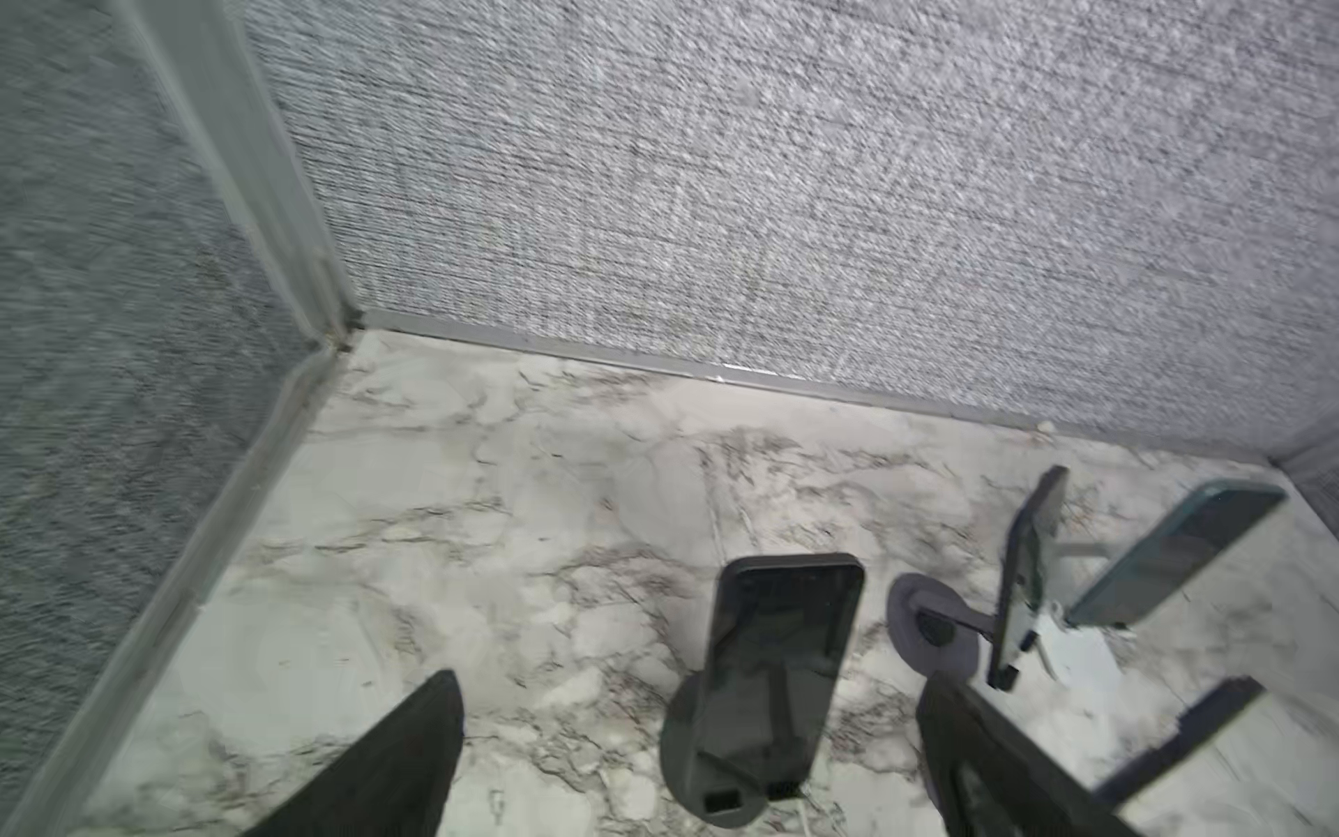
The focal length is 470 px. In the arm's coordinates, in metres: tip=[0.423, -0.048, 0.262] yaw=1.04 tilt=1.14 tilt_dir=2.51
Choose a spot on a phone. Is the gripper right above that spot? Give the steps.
Phone: at (788, 600)
Where the gripper would land: (605, 784)
Offset right in the picture: about 0.064 m
Offset up in the picture: about 0.054 m
Picture right, in the arm's axes = (cos(yaw), sin(yaw)) = (cos(1.04), sin(1.04)) = (0.506, 0.862)
Picture up, in the arm's axes = (-sin(yaw), cos(yaw)) = (-0.862, 0.506)
Move = offset right * picture right + offset up * picture up = 0.064 * (0.506, 0.862) + 0.054 * (-0.862, 0.506) = (-0.014, 0.082) m
Goal = tip + move = (0.423, -0.048) + (-0.014, 0.082) = (0.409, 0.034) m
Length of the move = sqrt((-0.014)^2 + 0.082^2) = 0.083 m
Lined up (within 0.02 m)? 0.083 >= 0.02, so no
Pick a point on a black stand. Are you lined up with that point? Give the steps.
Black stand: at (722, 797)
Where the gripper would land: (605, 784)
Offset right in the picture: about 0.061 m
Offset up in the picture: about -0.008 m
Picture right, in the arm's axes = (cos(yaw), sin(yaw)) = (cos(1.04), sin(1.04)) = (0.506, 0.862)
Picture up, in the arm's axes = (-sin(yaw), cos(yaw)) = (-0.862, 0.506)
Move = offset right * picture right + offset up * picture up = 0.061 * (0.506, 0.862) + (-0.008) * (-0.862, 0.506) = (0.038, 0.049) m
Goal = tip + move = (0.423, -0.048) + (0.038, 0.049) = (0.461, 0.001) m
Length of the move = sqrt(0.038^2 + 0.049^2) = 0.062 m
Lined up (within 0.02 m)? 0.062 >= 0.02, so no
